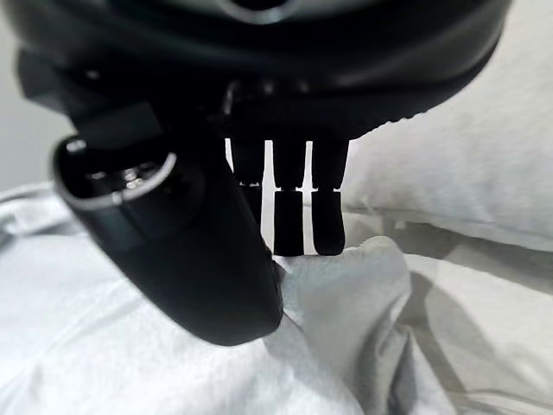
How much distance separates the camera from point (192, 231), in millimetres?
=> 62 mm.
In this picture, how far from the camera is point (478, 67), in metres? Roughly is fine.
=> 0.07 m.
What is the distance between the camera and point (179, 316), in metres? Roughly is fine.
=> 0.08 m.
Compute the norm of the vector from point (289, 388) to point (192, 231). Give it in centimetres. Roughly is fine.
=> 9 cm.
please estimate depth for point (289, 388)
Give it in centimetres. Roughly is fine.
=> 11 cm.
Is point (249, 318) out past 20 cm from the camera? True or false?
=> False.
